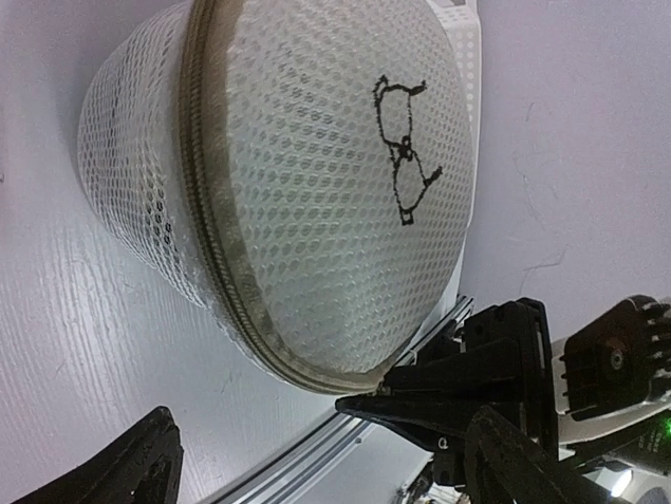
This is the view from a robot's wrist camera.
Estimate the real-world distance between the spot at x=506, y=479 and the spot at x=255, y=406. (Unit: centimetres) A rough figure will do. The distance is about 29 cm.
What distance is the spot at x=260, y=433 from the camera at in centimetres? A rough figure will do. Its depth is about 34 cm.
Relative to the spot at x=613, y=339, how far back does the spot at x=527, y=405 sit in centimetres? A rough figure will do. Roughly 4 cm farther from the camera.
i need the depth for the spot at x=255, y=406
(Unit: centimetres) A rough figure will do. The spot at x=255, y=406 sits about 32 cm away.
